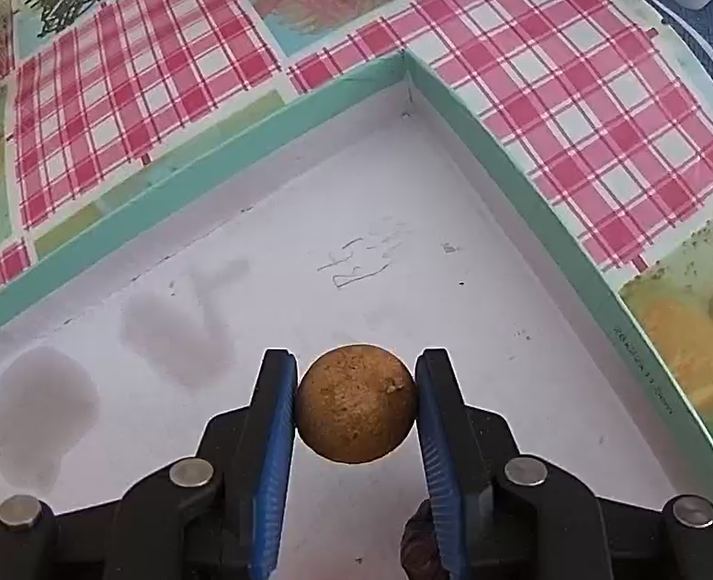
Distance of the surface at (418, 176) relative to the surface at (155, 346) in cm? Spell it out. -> Ten centimetres.
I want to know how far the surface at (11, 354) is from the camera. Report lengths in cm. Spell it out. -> Eighteen centimetres.
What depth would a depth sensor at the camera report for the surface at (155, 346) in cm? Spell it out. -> Eighteen centimetres.
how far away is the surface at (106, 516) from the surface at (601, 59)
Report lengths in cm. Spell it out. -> Twenty centimetres.
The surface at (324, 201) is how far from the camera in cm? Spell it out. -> Eighteen centimetres.
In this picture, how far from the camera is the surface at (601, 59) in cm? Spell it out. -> Eighteen centimetres.
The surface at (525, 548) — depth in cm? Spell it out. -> Seven centimetres.
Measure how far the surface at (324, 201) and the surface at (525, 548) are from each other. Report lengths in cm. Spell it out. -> Thirteen centimetres.
